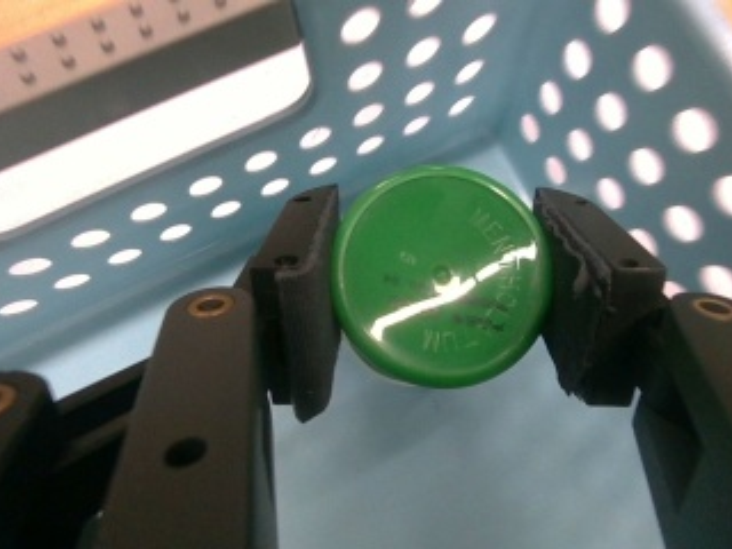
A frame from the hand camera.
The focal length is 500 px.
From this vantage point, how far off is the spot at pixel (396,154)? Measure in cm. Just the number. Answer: 15.4
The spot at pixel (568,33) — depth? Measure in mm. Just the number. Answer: 111
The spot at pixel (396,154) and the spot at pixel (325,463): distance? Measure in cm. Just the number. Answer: 9.5
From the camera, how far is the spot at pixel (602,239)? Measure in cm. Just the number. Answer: 8.5
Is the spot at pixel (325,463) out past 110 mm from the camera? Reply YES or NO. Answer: YES.
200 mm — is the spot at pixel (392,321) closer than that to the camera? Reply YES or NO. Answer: YES.
